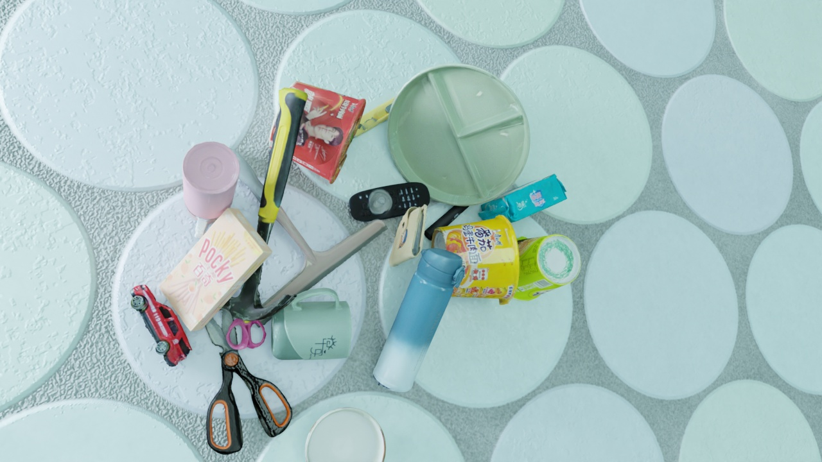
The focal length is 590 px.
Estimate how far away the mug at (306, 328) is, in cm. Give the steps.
Edge pixels: (271, 323), (351, 323)
True size across the view ≈ 11.4 cm
Size in the image = 351 − 271 = 80 px
Depth = focal length × true size ÷ size in the image = 590 × 11.4 ÷ 80 = 84.1 cm
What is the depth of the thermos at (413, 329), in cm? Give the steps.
Edge pixels: (448, 251), (390, 390)
True size across the view ≈ 21.9 cm
Size in the image = √((448 − 390)² + (390 − 251)²) = 151 px
Depth = focal length × true size ÷ size in the image = 590 × 21.9 ÷ 151 = 85.6 cm
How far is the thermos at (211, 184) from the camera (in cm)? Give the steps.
Edge pixels: (199, 143), (199, 237)
True size across the view ≈ 12.5 cm
Size in the image = 237 − 143 = 94 px
Depth = focal length × true size ÷ size in the image = 590 × 12.5 ÷ 94 = 78.5 cm
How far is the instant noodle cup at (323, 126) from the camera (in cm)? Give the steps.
Edge pixels: (329, 90), (329, 183)
True size across the view ≈ 13.9 cm
Size in the image = 183 − 90 = 93 px
Depth = focal length × true size ÷ size in the image = 590 × 13.9 ÷ 93 = 88.2 cm
